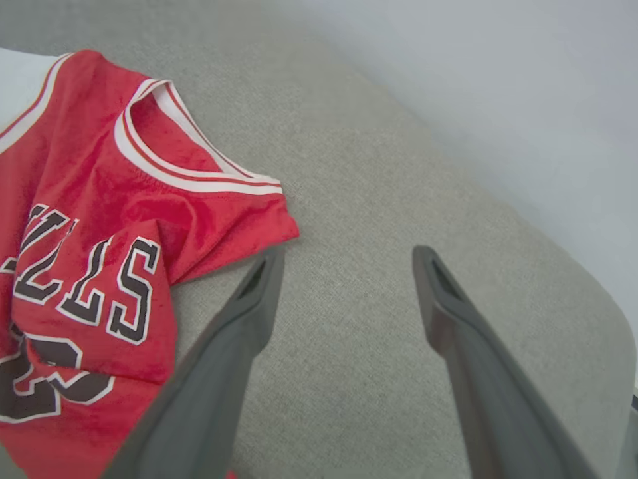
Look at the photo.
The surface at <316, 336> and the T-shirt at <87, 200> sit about 19.8 centimetres from each other.
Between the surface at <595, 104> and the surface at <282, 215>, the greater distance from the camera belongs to the surface at <595, 104>.
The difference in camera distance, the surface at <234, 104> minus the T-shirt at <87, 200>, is 8.4 centimetres.
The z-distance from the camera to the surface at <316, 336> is 26.4 centimetres.
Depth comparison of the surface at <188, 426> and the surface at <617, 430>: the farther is the surface at <617, 430>.
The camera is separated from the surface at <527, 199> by 53.9 centimetres.
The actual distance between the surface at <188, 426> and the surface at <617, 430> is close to 45.2 centimetres.
